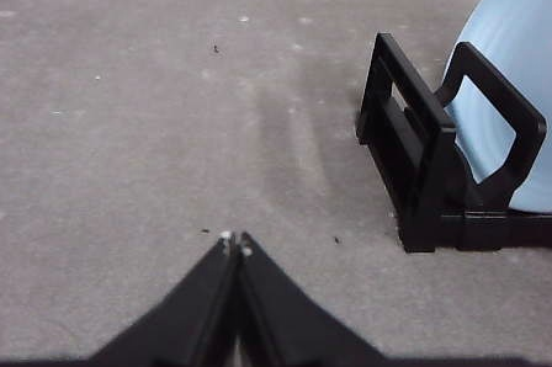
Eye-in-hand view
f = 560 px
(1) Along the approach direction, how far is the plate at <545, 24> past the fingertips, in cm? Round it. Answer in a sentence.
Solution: In the pointing direction, the distance still to close between the jaws and the plate at <545, 24> is 25 centimeters.
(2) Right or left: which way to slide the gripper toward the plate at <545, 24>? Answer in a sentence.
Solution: For alignment with the plate at <545, 24>, the direction of travel is right.
